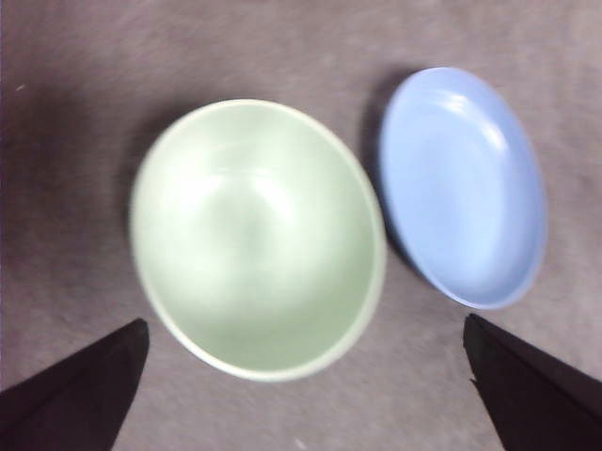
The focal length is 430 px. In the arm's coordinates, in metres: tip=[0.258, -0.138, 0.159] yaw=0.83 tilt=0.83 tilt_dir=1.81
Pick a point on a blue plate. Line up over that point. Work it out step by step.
Blue plate: at (463, 187)
Spot straight below the gripper: (180, 343)
Error right in the picture ≈ 0.232 m
Error up in the picture ≈ 0.135 m
Picture right, in the arm's axes = (cos(yaw), sin(yaw)) = (cos(0.83), sin(0.83)) = (0.675, 0.738)
Picture up, in the arm's axes = (-sin(yaw), cos(yaw)) = (-0.738, 0.675)
Move = error right × picture right + error up × picture up = 0.232 × (0.675, 0.738) + 0.135 × (-0.738, 0.675) = (0.057, 0.262) m
New position = tip + move = (0.258, -0.138) + (0.057, 0.262) = (0.315, 0.124) m
Distance to move = √(0.057² + 0.262²) = 0.268 m
Lined up before the move (within 0.02 m)? 0.268 ≥ 0.02, so no
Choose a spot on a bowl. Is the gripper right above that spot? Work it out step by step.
Bowl: at (258, 230)
Spot straight below the gripper: (180, 343)
Error right in the picture ≈ 0.039 m
Error up in the picture ≈ 0.067 m
Picture right, in the arm's axes = (cos(yaw), sin(yaw)) = (cos(0.83), sin(0.83)) = (0.675, 0.738)
Picture up, in the arm's axes = (-sin(yaw), cos(yaw)) = (-0.738, 0.675)
Move = error right × picture right + error up × picture up = 0.039 × (0.675, 0.738) + 0.067 × (-0.738, 0.675) = (-0.023, 0.074) m
New position = tip + move = (0.258, -0.138) + (-0.023, 0.074) = (0.235, -0.064) m
Distance to move = √((-0.023)² + 0.074²) = 0.077 m
Lined up (within 0.02 m)? 0.077 ≥ 0.02, so no
